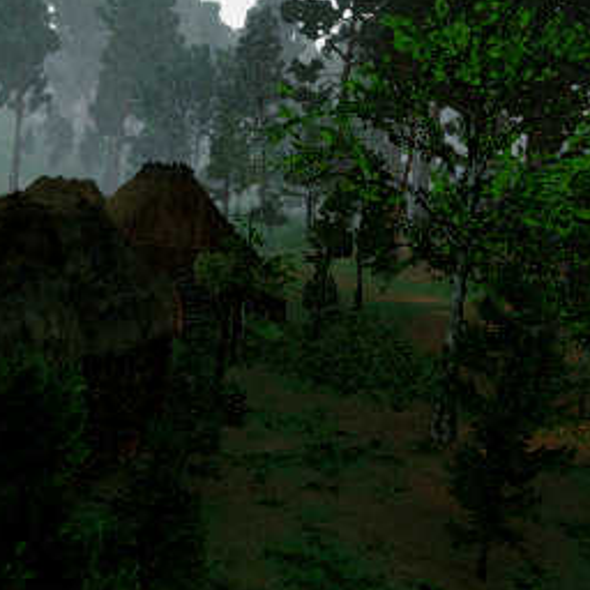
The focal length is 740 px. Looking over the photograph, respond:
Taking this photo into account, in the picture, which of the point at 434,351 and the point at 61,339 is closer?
the point at 61,339

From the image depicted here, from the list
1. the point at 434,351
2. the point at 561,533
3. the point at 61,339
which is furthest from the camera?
the point at 434,351

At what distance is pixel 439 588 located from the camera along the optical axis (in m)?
15.7

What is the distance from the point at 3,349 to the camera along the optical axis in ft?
49.1

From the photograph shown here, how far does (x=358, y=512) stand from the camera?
754 inches

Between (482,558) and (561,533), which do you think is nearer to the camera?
(482,558)

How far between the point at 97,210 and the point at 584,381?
1858cm

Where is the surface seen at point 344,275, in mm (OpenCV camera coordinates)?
(3767, -1953, 59747)

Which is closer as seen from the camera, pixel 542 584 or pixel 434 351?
pixel 542 584

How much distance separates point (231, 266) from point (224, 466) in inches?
853

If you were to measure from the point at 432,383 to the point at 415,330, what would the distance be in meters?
6.63

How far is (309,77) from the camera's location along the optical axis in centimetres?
6775

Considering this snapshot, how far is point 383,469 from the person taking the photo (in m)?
22.0

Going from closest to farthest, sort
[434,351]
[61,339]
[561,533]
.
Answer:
[61,339]
[561,533]
[434,351]

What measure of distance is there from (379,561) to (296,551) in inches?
69.2

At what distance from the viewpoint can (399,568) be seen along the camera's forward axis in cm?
1648

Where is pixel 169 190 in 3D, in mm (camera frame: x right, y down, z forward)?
(-6912, -5862, 39249)

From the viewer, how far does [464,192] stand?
22.9 m

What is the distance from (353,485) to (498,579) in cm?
511

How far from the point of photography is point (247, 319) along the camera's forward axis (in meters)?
39.7

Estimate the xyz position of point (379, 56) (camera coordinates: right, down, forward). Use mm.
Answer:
(7107, -20737, 61676)

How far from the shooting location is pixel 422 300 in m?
50.8

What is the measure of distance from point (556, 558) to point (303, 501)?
5867 millimetres
